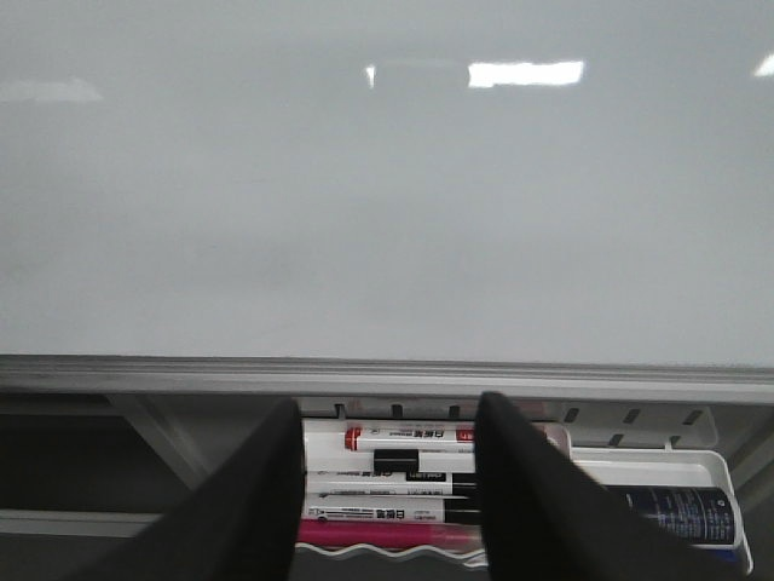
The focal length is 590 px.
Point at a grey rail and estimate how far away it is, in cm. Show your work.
Location: (387, 377)
Endpoints: (386, 393), (387, 361)
Size in pixels = √((387 - 386)² + (393 - 361)²) = 32 px
Actual size ≈ 1.5 cm
Depth = focal length · actual size / size in pixels = 590 · 1.5 / 32 = 27.7 cm
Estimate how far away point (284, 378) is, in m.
0.295
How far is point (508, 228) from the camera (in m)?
0.259
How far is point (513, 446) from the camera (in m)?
0.091
